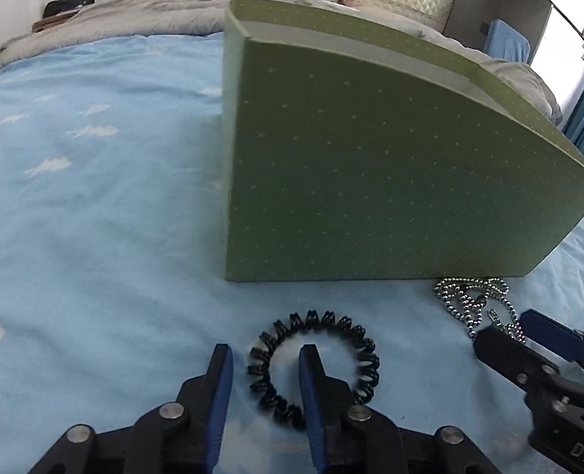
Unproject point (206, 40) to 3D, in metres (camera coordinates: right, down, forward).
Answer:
(-0.137, -0.349, 0.448)

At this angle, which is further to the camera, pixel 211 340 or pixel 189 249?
pixel 189 249

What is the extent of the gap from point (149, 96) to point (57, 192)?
0.498 feet

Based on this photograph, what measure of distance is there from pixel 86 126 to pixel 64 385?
0.734ft

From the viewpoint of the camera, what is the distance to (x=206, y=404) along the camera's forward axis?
0.074m

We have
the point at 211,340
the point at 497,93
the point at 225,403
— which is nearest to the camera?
the point at 225,403

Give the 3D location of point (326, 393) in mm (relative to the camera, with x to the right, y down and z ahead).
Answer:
(11, 46, 84)

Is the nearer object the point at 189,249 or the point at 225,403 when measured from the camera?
the point at 225,403

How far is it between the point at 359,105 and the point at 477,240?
0.356 feet

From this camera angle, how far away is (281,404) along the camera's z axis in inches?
4.10

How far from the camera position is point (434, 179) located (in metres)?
0.108

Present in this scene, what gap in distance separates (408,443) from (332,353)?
0.062 m

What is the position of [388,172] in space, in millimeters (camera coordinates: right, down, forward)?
(34, -23, 103)

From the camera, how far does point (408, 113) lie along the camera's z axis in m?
0.086

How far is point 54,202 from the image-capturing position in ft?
0.505

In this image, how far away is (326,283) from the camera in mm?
152

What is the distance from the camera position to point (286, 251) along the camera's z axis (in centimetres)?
13.0

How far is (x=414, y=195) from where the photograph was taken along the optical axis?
0.374 feet

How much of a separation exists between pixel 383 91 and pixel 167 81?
30.0 centimetres

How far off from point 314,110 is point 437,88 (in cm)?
3.9

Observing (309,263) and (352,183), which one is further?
(309,263)

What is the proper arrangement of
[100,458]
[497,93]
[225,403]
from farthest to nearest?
[497,93] > [225,403] > [100,458]

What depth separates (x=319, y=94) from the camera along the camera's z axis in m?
0.079
